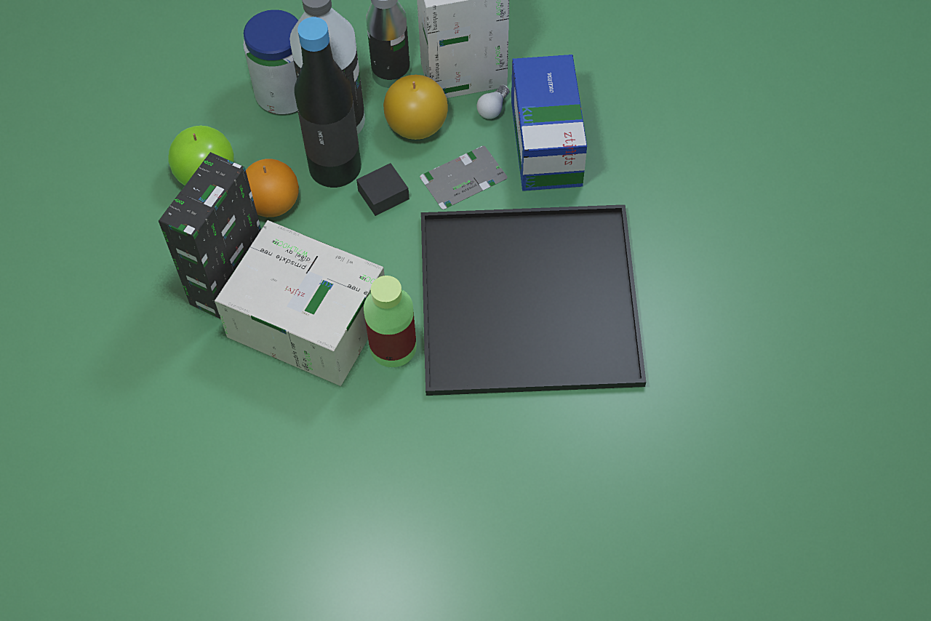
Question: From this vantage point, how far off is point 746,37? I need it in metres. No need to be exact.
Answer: ~1.6 metres.

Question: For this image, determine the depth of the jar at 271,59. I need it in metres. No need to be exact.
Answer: ~1.5 metres.

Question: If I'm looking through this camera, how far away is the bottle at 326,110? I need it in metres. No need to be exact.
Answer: ~1.4 metres.

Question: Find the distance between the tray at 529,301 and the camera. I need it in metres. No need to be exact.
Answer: ~1.4 metres.

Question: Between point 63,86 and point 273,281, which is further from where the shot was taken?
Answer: Point 63,86.

